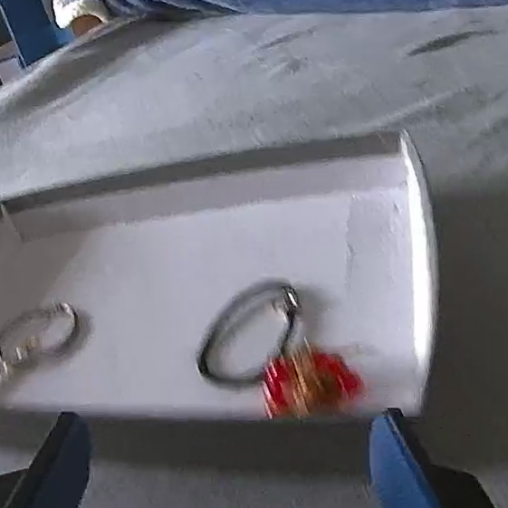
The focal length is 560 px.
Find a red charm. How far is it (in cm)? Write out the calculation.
Pixel: (310, 380)
Edges: (263, 387), (353, 371)
Size in the image = √((353 - 263)² + (387 - 371)²) = 91 px
Physical size ≈ 3.5 cm
Distance from the camera = focal length · physical size / size in the image = 560 · 3.5 / 91 = 21.5 cm
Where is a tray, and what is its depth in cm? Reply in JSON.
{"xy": [153, 250], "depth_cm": 33.3}
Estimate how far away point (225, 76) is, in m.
0.591
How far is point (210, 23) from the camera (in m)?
0.885
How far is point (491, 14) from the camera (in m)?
0.593
